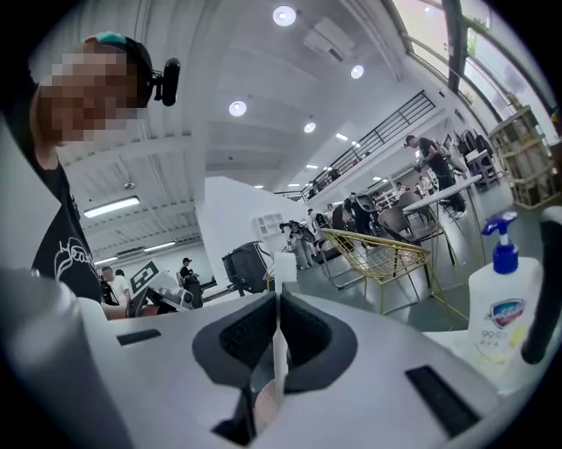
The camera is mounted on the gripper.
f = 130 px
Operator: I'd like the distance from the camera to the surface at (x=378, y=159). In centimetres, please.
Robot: 405.4 centimetres
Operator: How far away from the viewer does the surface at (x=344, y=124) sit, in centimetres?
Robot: 514.7 centimetres
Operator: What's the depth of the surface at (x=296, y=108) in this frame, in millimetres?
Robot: 4104 millimetres
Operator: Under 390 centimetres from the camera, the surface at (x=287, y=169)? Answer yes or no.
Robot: no
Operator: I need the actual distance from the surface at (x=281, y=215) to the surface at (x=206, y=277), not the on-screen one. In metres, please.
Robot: 3.825 metres
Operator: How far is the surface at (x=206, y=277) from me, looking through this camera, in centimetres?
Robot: 467.1 centimetres
